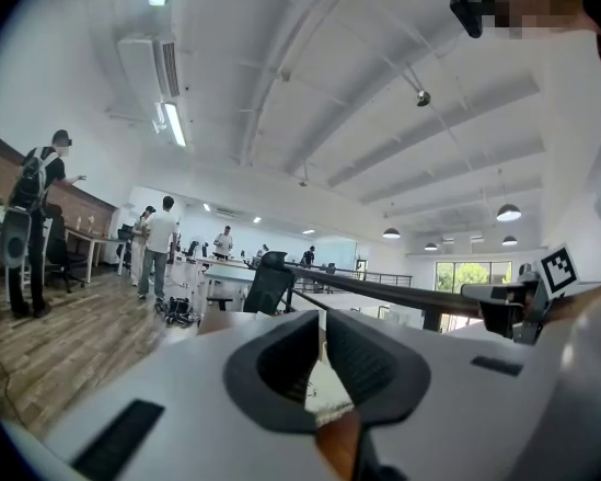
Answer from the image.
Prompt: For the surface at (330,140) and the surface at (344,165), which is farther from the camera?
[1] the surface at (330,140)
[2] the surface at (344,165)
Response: 2

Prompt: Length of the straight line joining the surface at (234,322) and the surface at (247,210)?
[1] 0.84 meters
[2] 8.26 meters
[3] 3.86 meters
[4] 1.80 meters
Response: 3

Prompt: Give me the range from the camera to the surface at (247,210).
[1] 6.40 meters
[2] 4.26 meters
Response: 2

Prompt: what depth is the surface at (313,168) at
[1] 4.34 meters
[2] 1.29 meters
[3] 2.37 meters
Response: 1

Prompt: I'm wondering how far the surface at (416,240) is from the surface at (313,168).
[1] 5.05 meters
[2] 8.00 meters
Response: 1

